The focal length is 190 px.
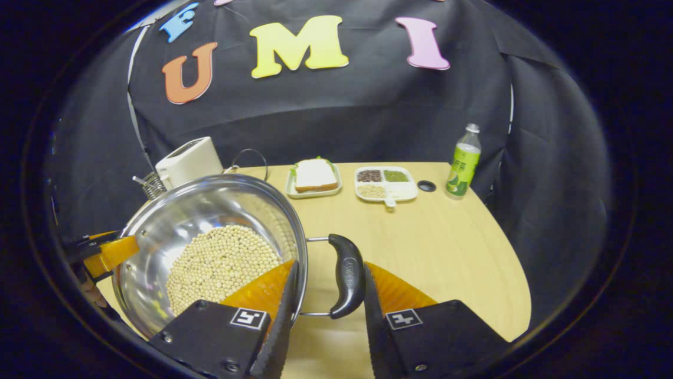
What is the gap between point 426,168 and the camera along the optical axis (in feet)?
1.900

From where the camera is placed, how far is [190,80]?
0.474 metres

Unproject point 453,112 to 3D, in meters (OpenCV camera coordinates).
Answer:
(0.481, -0.356, 0.611)

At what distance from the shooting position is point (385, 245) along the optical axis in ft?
1.132

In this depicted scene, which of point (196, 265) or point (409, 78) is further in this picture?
point (409, 78)

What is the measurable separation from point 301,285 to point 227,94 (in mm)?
795

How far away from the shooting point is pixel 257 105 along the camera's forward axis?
636 mm

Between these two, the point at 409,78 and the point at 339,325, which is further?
the point at 409,78

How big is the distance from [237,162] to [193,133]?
0.894ft

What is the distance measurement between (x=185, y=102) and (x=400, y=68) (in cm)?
87.8

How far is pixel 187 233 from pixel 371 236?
0.333 m

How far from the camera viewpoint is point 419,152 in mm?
749

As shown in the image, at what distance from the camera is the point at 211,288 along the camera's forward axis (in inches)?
6.43

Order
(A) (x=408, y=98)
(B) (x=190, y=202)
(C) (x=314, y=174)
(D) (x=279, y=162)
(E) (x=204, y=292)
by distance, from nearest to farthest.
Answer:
1. (E) (x=204, y=292)
2. (B) (x=190, y=202)
3. (C) (x=314, y=174)
4. (A) (x=408, y=98)
5. (D) (x=279, y=162)

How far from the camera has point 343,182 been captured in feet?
1.789

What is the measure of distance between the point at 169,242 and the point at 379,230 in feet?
1.271

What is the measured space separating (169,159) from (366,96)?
715mm

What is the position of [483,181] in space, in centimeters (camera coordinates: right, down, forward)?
(75.1, -4.9, 76.0)

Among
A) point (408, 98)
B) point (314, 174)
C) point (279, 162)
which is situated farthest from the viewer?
point (279, 162)

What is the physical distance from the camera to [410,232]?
364 millimetres

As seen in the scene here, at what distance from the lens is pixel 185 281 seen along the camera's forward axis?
6.36 inches

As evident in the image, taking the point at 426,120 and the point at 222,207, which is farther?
the point at 426,120

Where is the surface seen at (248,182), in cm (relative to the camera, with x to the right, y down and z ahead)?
(-10.9, -0.9, 21.7)
